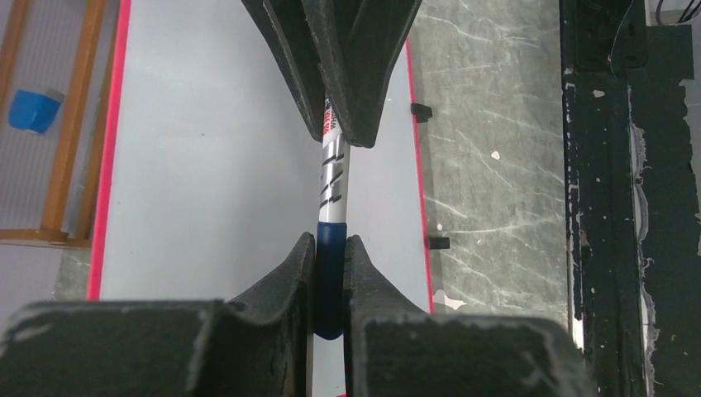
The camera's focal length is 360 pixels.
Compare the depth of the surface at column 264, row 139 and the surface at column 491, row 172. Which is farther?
surface at column 491, row 172
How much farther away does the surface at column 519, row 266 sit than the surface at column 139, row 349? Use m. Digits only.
0.356
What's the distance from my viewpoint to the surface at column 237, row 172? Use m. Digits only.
0.268
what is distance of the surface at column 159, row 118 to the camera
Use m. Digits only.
0.241
